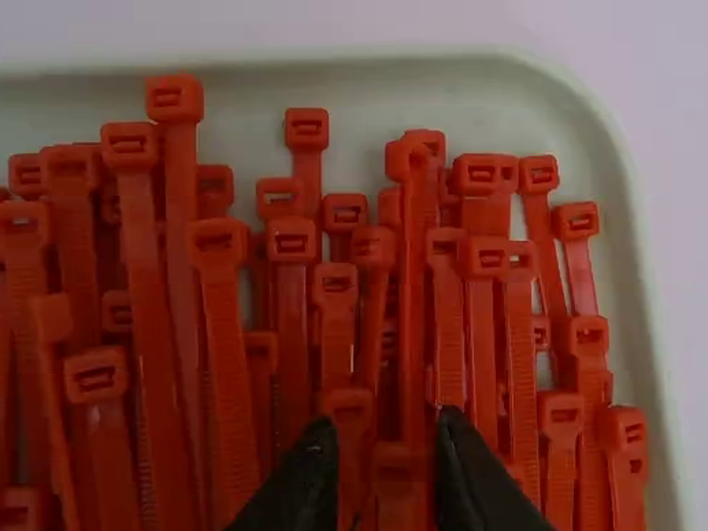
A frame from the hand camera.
the spot at 354,140 depth - 117 mm
measured depth of the spot at 286,132 - 112 mm
point-to-point distance the spot at 354,140–the spot at 286,132 - 15 mm
measured distance the spot at 321,117 to the spot at 407,524 - 83 mm
estimated 3D distance, the spot at 466,208 to the spot at 17,441 - 95 mm
viewer distance to the spot at 321,117 - 113 mm
the spot at 407,524 depth value - 101 mm
camera depth of the spot at 337,85 - 116 mm
